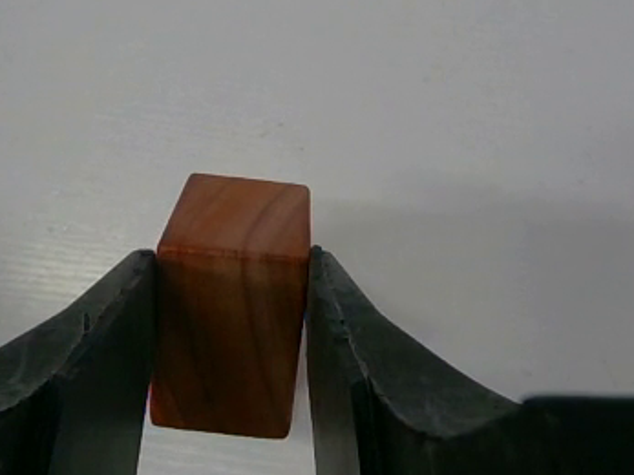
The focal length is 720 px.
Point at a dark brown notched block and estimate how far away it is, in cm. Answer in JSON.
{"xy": [234, 243], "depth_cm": 14.2}
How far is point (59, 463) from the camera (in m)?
0.078
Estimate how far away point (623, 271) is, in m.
0.334
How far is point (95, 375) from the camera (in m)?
0.094
